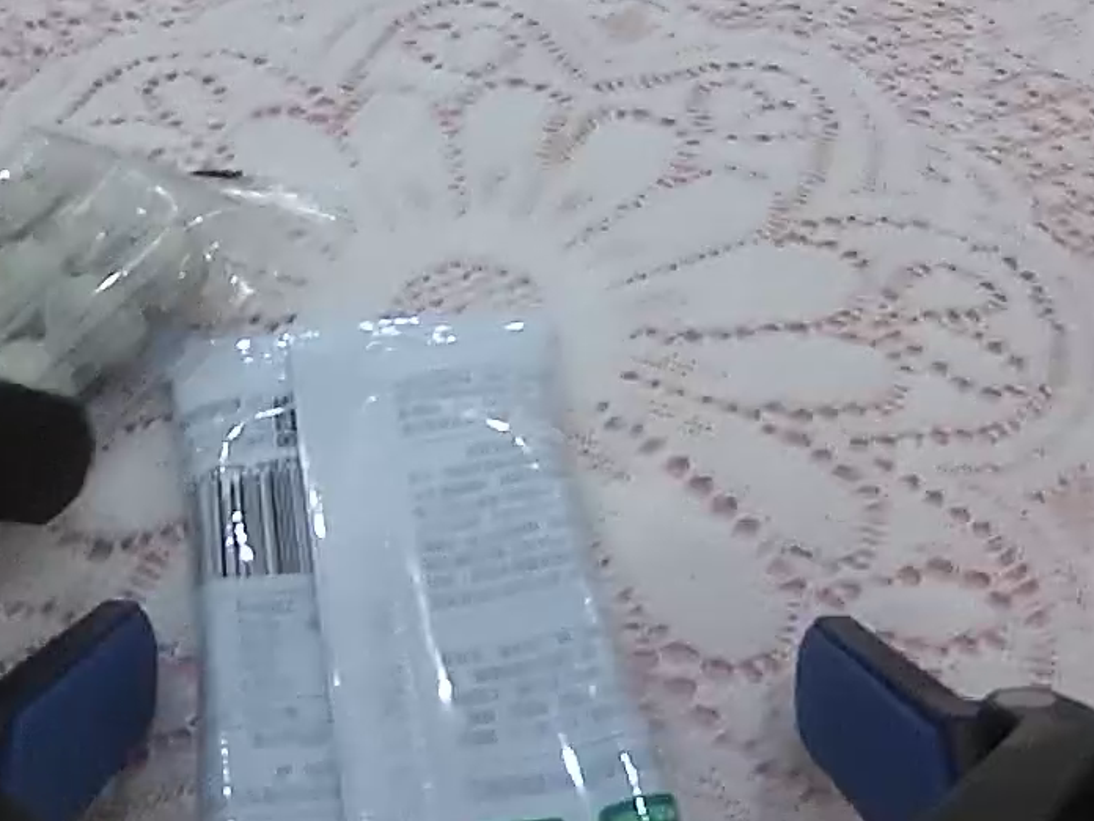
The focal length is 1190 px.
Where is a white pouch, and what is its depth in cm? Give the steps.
Position in the image: (437, 596)
Edges: (202, 655), (602, 610)
Span in the image = √((602 − 202)² + (655 − 610)²) = 403 px
Physical span ≈ 5.4 cm
Distance from the camera = focal length × physical span / span in the image = 1190 × 5.4 / 403 = 15.9 cm
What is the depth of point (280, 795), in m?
0.138
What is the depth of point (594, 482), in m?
0.184
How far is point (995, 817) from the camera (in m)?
0.074
